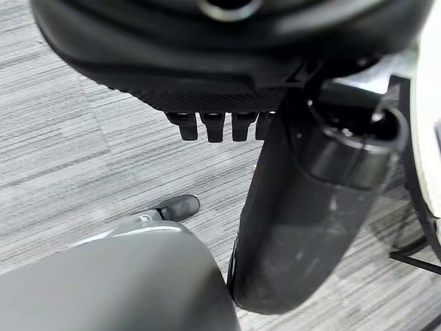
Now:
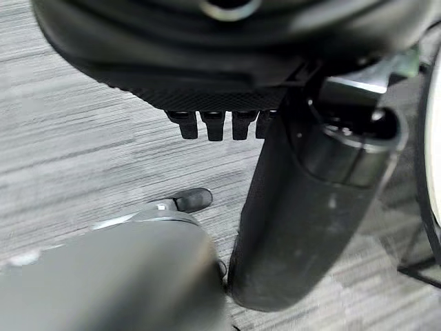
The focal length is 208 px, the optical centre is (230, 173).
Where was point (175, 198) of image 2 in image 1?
[159, 209]
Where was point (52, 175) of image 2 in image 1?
[21, 197]
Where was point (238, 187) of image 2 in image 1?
[225, 189]
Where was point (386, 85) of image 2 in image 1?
on the gripper
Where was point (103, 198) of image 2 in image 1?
[80, 217]
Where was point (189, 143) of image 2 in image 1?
[169, 148]
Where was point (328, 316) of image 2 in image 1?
[327, 310]
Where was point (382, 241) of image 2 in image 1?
[373, 229]
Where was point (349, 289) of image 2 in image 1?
[344, 280]
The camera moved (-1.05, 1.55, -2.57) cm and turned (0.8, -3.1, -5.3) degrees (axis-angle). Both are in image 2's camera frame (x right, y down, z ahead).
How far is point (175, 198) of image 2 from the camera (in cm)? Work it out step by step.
Match in image 1: (159, 209)
Lens distortion: small
Without the rotation = (159, 209) rotated by (-0.8, 3.1, 5.3) degrees = (168, 205)
Shift in x = 168 - 175 = -7 px, too small to triangulate
Estimated depth ≈ 57.6 cm
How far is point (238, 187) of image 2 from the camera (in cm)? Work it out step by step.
Match in image 1: (225, 189)
Lens distortion: small
Without the rotation = (225, 189) rotated by (-0.8, 3.1, 5.3) degrees = (235, 192)
Shift in y = 192 - 187 = 5 px, too small to triangulate
Estimated depth ≈ 63.3 cm
